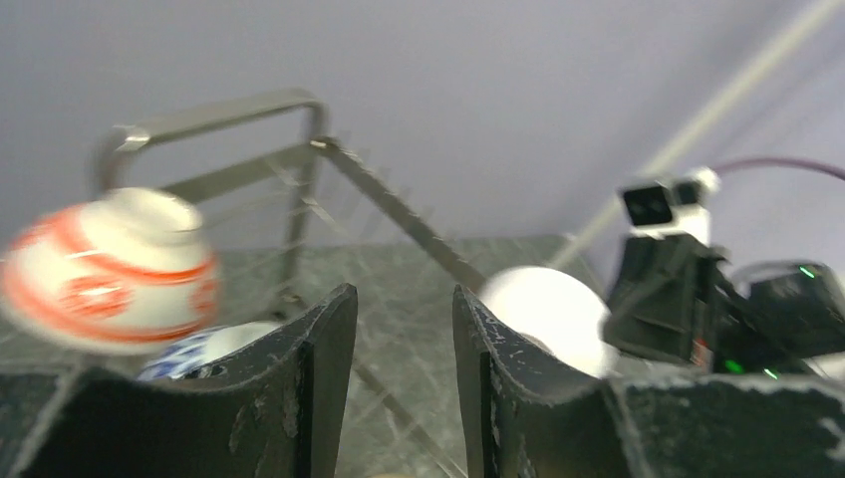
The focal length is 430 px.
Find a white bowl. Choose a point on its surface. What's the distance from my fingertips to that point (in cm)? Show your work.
Where the fingertips would meet: pixel (403, 292), depth ~ 14.9 cm
White bowl: pixel (110, 273), depth ~ 21.9 cm
Forward = object depth - fingertip depth = 21.9 - 14.9 = 7.0 cm
Right of the fingertips ~ -15.4 cm
Down from the fingertips ~ -0.1 cm
Straight-line distance = sqrt(forward**2 + right**2 + down**2) = sqrt(7.0**2 + (-15.4)**2 + (-0.1)**2) = 16.9 cm
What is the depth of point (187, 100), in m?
0.521
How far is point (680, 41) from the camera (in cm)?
73.3
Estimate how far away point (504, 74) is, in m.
0.656
